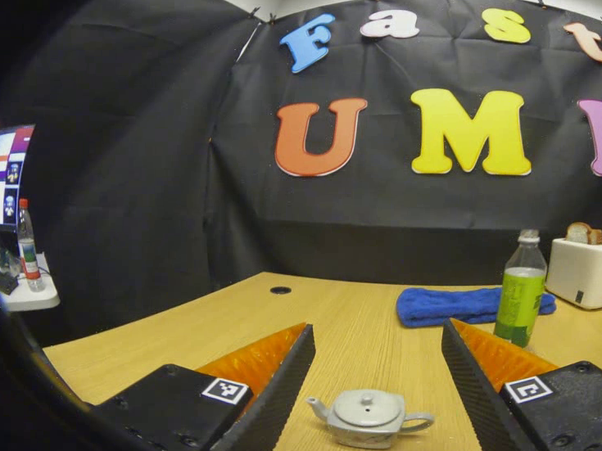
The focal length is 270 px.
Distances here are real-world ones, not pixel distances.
dist the spot at (571, 243) to the spot at (207, 49): 140.4 centimetres
closer to viewer the spot at (207, 49) vs the spot at (575, 109): the spot at (575, 109)
d(the spot at (318, 236), the spot at (534, 114)): 76.2 centimetres
estimated depth of the spot at (426, 67): 60.4 centimetres
3D distance between the spot at (202, 161) and the spot at (426, 67): 83.6 centimetres
farther target (the spot at (571, 243), the spot at (318, 236)): the spot at (318, 236)
viewer distance to the spot at (534, 114): 44.6 centimetres
lens-to-spot at (202, 161) distance: 89.3 centimetres
